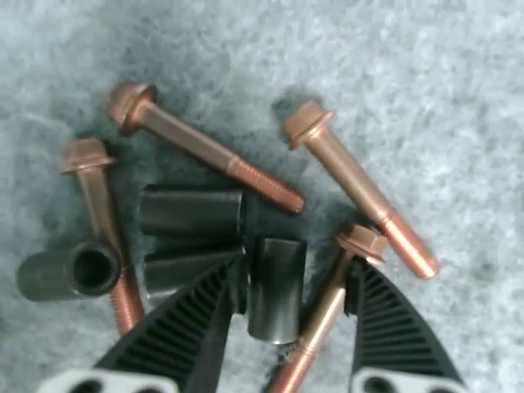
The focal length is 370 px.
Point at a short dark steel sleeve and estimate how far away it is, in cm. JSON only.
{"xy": [276, 295], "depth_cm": 12.1}
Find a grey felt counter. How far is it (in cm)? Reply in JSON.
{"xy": [458, 98], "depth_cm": 12.7}
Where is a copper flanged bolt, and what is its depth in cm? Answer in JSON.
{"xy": [323, 320], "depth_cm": 12.7}
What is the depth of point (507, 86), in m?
0.127
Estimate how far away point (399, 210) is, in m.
0.130
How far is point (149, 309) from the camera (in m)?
0.134
